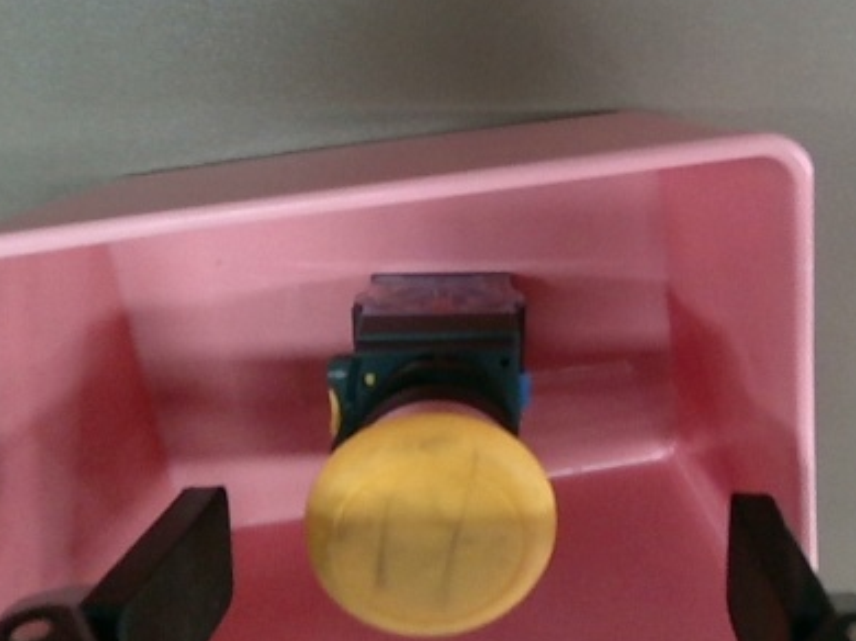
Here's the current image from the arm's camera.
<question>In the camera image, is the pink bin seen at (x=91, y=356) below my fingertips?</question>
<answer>No</answer>
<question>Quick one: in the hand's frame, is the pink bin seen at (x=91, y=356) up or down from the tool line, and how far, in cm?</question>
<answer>2.7 cm up</answer>
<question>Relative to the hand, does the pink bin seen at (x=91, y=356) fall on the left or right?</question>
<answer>Left</answer>
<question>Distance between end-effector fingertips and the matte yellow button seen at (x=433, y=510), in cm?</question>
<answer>About 4.1 cm</answer>
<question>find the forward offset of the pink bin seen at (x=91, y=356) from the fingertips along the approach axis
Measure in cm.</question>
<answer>About 1.6 cm</answer>
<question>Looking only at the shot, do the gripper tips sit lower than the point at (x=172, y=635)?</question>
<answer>No</answer>
